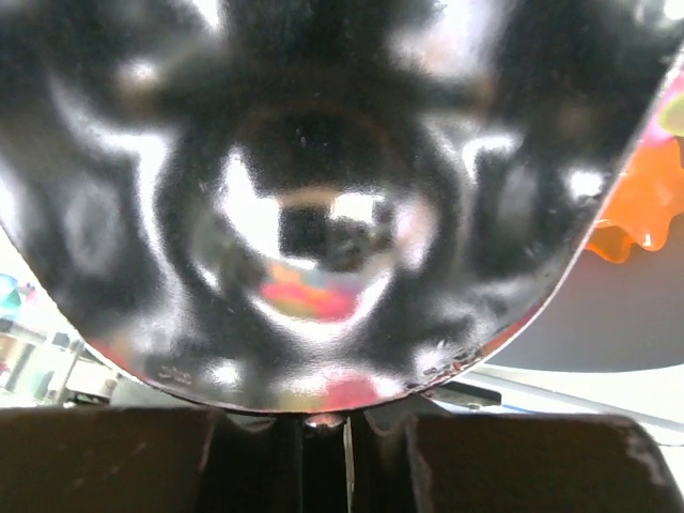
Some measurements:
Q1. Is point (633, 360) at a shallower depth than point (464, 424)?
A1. Nope.

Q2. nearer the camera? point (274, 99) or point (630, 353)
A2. Point (274, 99).

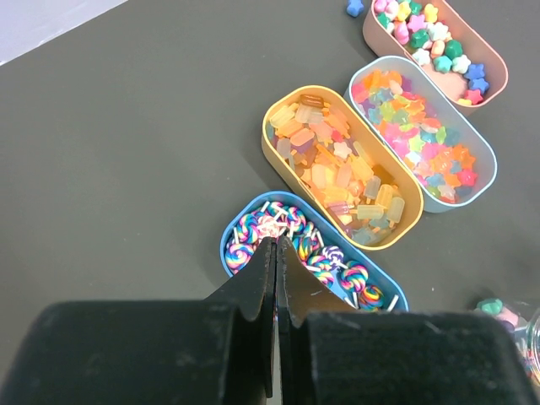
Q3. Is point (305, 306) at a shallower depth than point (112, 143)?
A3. Yep.

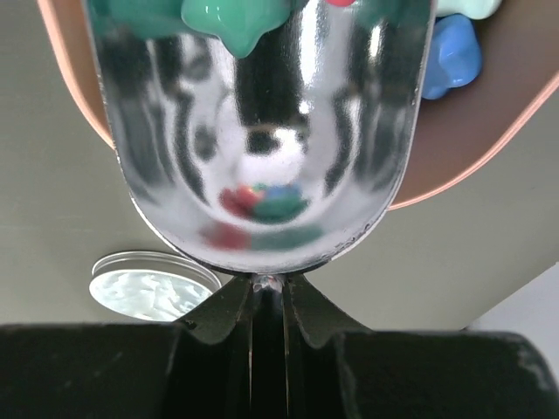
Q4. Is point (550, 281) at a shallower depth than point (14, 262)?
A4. Nope.

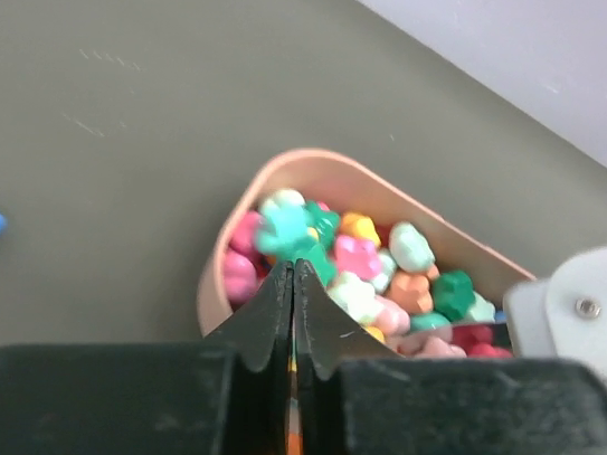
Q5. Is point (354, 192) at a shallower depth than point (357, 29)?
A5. Yep.

